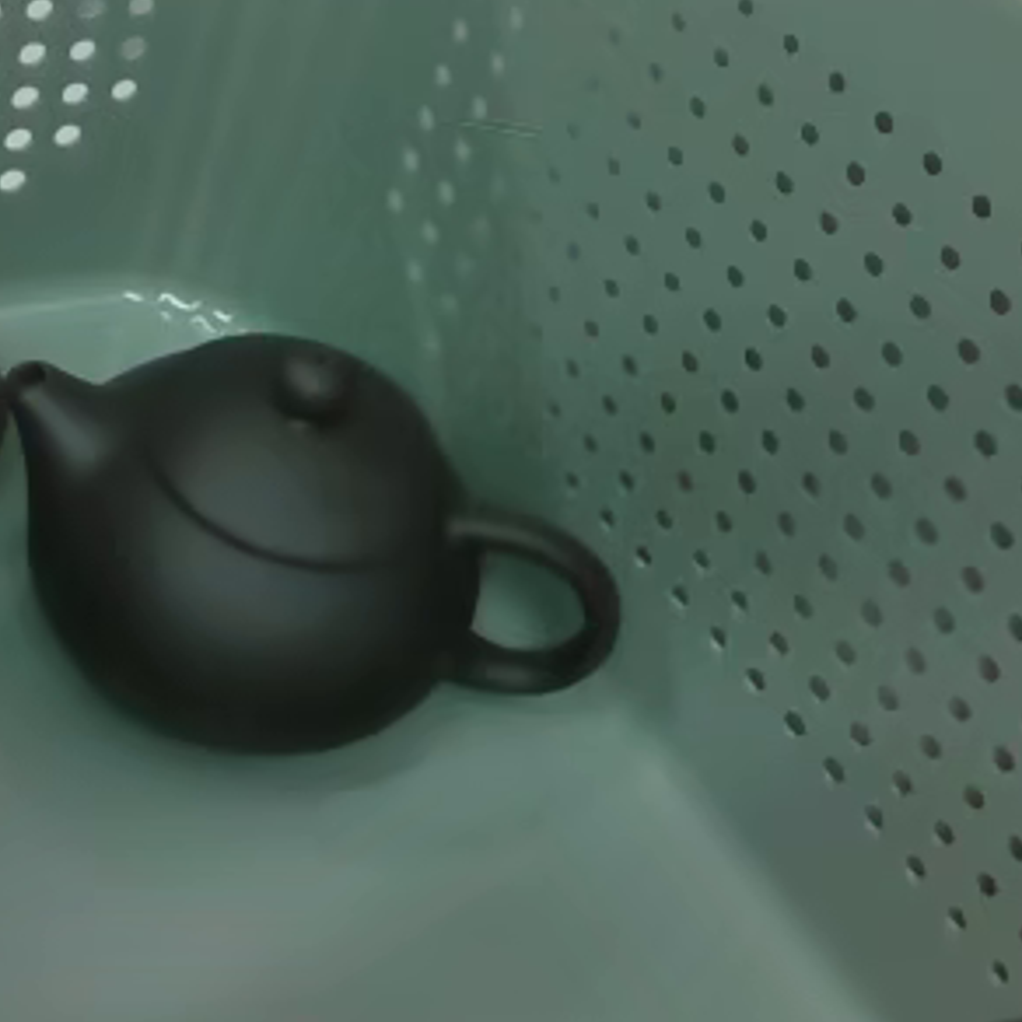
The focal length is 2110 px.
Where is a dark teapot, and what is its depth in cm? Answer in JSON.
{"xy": [260, 540], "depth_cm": 36.0}
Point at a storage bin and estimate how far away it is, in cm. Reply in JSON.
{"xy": [764, 110], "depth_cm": 34.0}
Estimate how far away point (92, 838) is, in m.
0.36
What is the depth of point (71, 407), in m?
0.37
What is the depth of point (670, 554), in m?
0.38
